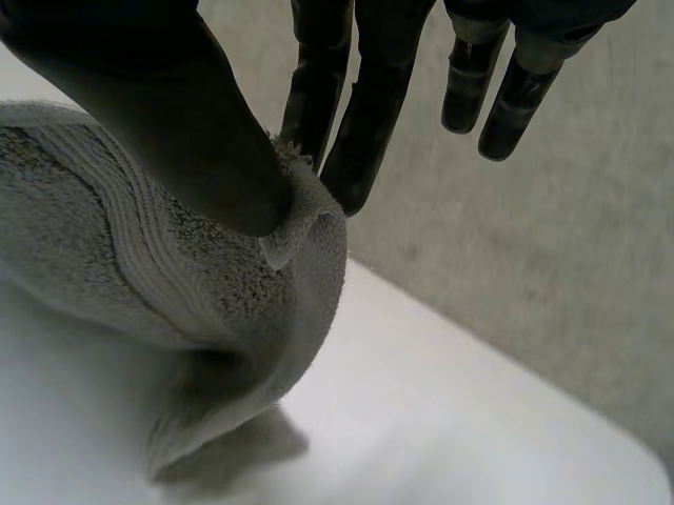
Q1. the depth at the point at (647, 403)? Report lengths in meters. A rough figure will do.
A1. 0.56 m

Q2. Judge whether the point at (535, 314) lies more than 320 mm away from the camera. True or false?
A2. true

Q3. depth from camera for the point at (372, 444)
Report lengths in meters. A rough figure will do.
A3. 0.41 m

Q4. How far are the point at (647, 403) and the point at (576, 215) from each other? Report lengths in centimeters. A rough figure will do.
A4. 27 cm

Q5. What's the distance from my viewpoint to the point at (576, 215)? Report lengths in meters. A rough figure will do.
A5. 0.59 m

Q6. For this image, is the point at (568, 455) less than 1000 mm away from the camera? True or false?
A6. true

